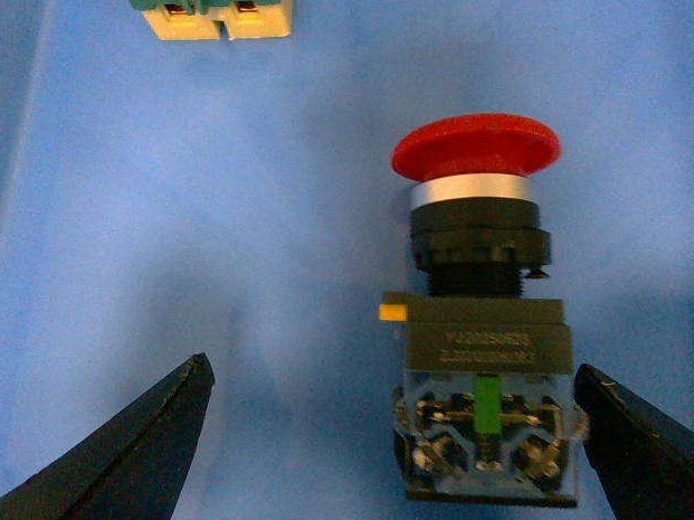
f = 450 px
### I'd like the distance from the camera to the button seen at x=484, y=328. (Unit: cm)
8.8 cm

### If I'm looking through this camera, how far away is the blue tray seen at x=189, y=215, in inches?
5.2 in

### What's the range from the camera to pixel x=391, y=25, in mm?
143 mm

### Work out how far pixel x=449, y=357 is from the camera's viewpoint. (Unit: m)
0.087 m

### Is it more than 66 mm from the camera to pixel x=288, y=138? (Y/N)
Y

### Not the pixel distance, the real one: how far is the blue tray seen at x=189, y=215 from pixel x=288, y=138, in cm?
3.8 cm

